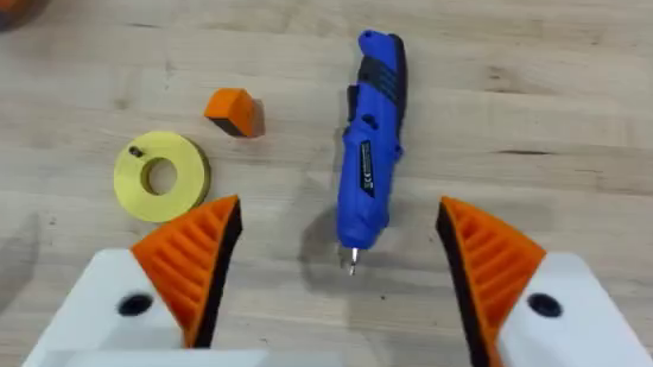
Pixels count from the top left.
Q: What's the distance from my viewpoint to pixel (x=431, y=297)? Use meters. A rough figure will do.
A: 0.42 m
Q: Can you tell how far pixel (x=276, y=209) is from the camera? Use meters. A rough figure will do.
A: 0.43 m
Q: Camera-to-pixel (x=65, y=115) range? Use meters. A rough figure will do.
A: 0.45 m
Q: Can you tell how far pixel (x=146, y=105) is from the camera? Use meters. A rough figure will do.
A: 0.44 m
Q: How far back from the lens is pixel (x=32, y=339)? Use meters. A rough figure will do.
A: 0.43 m
